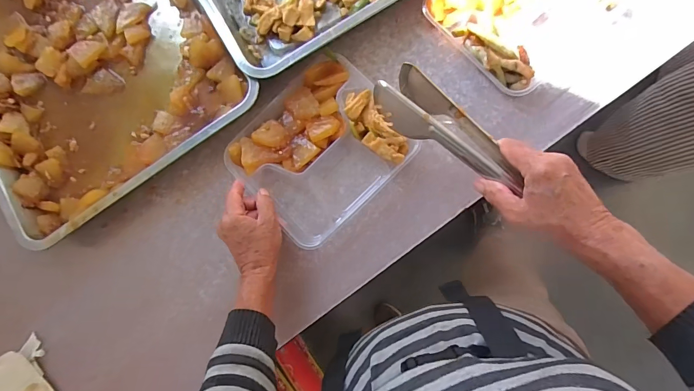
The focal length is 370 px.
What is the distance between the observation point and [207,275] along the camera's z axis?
506 millimetres

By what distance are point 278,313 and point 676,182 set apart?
4.522 ft

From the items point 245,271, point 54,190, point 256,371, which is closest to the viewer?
point 256,371

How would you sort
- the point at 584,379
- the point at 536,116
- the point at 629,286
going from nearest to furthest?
the point at 584,379 → the point at 629,286 → the point at 536,116

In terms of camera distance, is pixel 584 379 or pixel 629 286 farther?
pixel 629 286

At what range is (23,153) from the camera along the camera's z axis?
54.4cm

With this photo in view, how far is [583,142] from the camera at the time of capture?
1210 millimetres

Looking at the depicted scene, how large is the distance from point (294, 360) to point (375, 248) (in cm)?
78.3

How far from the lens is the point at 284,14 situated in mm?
495

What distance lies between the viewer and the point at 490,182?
1.193 ft

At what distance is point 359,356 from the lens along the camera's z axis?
400 mm

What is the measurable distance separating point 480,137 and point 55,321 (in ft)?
2.022

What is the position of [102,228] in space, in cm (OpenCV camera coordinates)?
(-34.3, 4.6, 51.9)

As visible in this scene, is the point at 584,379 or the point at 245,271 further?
the point at 245,271

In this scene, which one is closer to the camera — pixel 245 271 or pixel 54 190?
pixel 245 271

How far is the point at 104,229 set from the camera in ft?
1.706

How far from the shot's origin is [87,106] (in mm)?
559

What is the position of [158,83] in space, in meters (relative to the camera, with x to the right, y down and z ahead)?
(-0.281, -0.166, 0.553)

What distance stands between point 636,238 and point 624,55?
0.285 metres

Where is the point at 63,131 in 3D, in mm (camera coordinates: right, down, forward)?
(-427, -96, 558)

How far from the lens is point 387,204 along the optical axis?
487mm

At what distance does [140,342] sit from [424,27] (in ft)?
1.907

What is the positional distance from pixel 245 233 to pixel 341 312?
0.880 m
